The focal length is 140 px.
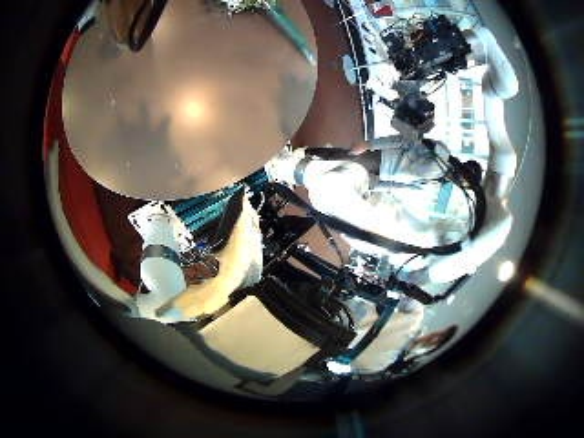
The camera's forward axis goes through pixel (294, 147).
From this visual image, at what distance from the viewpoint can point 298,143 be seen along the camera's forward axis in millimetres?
1583

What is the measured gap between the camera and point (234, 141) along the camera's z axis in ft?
1.08

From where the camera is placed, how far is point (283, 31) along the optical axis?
0.39 metres

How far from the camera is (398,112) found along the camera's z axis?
0.19 metres

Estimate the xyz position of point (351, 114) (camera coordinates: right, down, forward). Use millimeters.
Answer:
(1103, -665, 2521)

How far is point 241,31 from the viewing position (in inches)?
11.70

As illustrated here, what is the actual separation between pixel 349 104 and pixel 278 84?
2.41 meters

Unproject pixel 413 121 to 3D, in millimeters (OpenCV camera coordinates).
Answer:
(184, -42, 168)

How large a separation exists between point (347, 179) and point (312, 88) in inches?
15.18

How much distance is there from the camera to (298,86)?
0.46 m

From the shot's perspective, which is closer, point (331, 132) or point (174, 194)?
point (174, 194)

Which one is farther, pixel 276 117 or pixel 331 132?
pixel 331 132

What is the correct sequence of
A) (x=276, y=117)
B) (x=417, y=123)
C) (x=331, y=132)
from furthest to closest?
(x=331, y=132) > (x=276, y=117) > (x=417, y=123)

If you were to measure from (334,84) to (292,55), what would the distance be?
190.0 cm

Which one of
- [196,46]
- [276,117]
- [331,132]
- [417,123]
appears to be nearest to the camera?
[417,123]

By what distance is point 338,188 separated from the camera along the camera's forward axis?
26.3 centimetres

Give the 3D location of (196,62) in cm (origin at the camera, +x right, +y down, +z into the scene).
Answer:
(-22.4, -19.5, 23.9)

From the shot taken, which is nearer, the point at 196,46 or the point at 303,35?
the point at 196,46

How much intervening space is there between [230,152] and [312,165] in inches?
8.65

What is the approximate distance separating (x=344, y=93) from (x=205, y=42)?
95.54 inches

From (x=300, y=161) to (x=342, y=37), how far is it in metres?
3.08

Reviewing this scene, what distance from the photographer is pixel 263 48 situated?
35.2 centimetres

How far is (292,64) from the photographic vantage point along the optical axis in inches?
17.09
